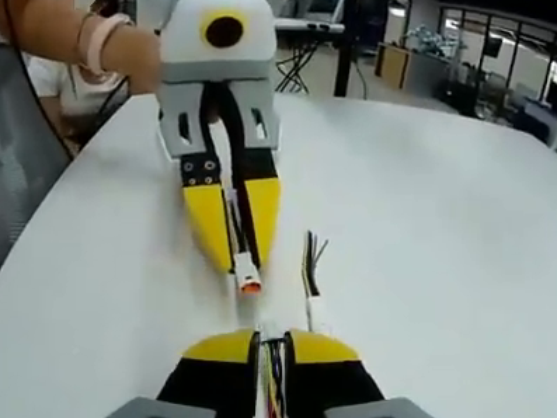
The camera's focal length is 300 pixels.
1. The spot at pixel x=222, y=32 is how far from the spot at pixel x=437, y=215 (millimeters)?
They're about 261 mm apart.
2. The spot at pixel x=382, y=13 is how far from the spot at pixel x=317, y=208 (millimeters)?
They're about 6233 mm apart.
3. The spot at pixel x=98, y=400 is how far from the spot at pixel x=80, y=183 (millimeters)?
They're about 229 mm apart.
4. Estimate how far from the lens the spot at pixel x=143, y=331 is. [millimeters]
Approximately 151 mm.
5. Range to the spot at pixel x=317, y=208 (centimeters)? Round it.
It's roughly 27 cm from the lens.
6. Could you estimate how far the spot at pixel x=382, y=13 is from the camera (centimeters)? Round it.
The spot at pixel x=382, y=13 sits about 470 cm away.
